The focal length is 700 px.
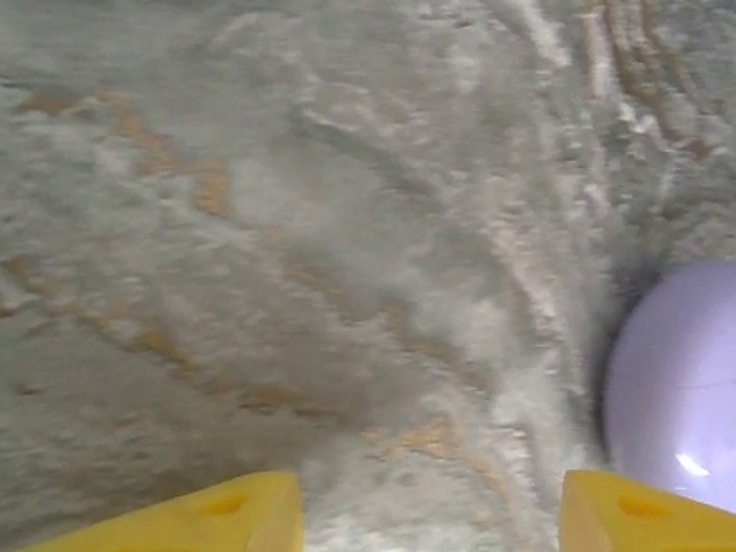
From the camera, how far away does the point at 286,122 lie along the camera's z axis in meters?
0.096

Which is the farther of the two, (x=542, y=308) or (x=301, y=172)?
(x=542, y=308)

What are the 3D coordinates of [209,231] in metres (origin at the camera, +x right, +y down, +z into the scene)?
(-0.021, -0.006, 0.093)

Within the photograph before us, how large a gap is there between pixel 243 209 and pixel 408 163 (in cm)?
2.7

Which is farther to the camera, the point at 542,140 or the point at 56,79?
the point at 542,140

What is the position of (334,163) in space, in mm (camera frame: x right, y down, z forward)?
(-5, -16, 100)

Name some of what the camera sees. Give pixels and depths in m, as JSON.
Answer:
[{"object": "case", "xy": [715, 383], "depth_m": 0.114}]

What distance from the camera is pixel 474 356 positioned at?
0.384 feet

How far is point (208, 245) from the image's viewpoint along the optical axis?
3.66 inches

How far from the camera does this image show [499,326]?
0.119 m

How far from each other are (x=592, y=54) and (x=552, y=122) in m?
0.016

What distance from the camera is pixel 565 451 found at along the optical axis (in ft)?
0.428

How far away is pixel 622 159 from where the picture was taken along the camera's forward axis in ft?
0.424

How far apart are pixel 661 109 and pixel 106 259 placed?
4.14 inches

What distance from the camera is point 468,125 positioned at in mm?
111

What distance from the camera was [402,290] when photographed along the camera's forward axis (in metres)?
0.108

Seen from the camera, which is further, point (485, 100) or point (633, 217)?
point (633, 217)

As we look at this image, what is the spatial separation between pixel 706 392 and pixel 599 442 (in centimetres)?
2.7
